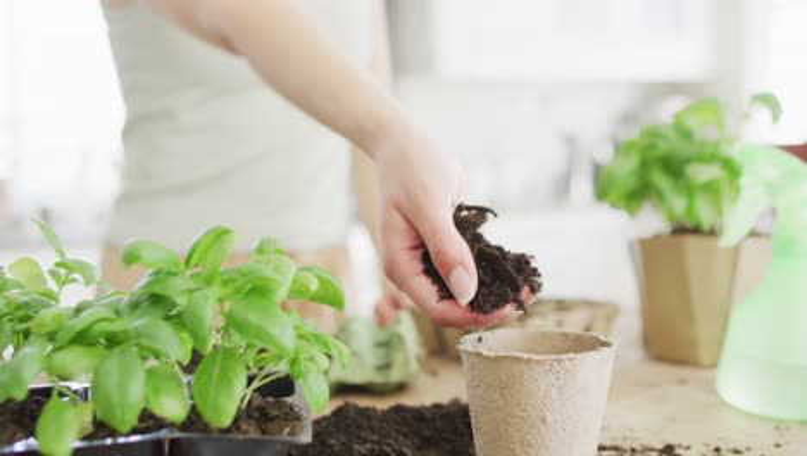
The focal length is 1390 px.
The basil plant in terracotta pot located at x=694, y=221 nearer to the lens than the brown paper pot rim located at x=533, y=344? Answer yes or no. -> No
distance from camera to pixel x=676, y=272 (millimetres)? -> That's 1039 mm.
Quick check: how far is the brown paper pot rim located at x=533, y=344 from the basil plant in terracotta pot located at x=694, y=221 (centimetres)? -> Best guess: 35.1 cm.
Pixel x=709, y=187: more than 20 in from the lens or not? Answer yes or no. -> Yes
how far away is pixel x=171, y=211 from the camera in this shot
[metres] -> Maybe 1.198 m.
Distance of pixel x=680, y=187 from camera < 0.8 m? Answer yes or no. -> No
